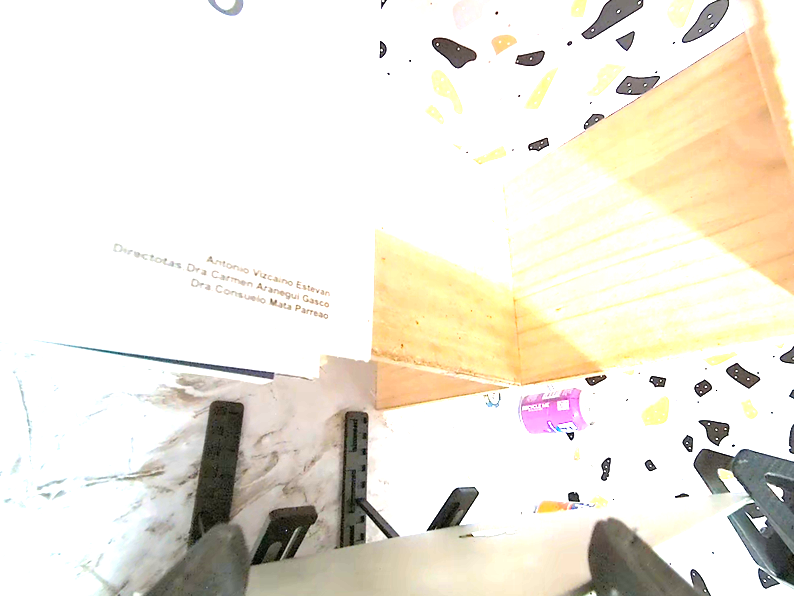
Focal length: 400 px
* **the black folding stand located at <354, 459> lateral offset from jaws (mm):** left by 76
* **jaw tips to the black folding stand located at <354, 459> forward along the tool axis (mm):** 269
